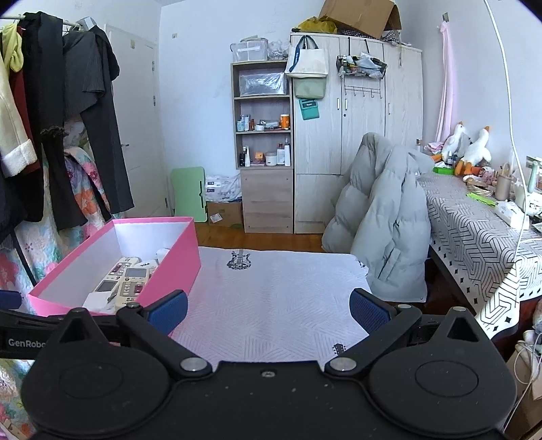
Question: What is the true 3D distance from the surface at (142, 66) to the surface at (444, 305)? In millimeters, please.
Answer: Looks like 2793 mm.

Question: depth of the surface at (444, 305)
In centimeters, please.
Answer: 77.9 cm.

